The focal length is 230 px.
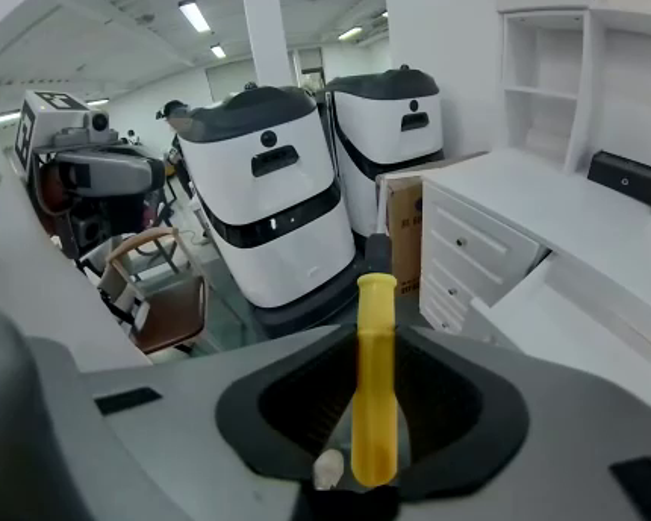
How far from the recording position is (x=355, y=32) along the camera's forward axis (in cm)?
334.4

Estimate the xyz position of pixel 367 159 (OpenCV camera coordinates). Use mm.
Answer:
(176, -451, 946)

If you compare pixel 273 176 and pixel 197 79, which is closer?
pixel 273 176

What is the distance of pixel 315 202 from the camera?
86.5 cm

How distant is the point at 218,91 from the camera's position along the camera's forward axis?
4611 millimetres

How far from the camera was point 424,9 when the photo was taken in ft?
2.340

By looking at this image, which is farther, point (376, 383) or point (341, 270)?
point (341, 270)

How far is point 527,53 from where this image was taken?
14.77 inches

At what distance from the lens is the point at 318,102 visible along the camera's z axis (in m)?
1.042

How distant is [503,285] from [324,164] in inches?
28.63

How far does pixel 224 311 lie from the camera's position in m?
1.487

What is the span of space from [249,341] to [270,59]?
1661mm

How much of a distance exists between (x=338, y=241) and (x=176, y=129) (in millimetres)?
768

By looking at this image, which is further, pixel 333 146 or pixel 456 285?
pixel 333 146

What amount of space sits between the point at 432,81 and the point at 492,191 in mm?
740

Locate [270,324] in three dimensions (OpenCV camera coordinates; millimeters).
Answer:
(-254, 293, 1064)

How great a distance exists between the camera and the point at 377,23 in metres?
2.988

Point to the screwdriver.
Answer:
(373, 376)
